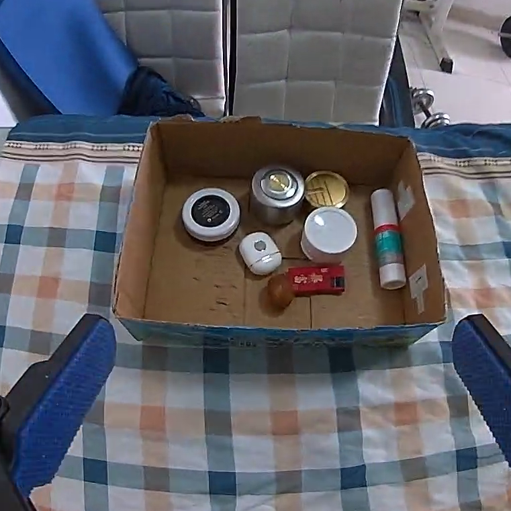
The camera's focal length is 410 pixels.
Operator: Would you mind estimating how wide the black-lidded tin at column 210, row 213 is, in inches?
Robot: Approximately 3.0 in.
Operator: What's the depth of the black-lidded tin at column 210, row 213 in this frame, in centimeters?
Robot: Approximately 51.6 cm.
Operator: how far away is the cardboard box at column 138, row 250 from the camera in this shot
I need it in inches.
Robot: Approximately 17.5 in.
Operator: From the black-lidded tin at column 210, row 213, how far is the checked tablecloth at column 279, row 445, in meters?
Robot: Approximately 0.292 m.
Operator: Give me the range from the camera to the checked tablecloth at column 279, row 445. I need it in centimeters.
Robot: Approximately 39.4 cm.
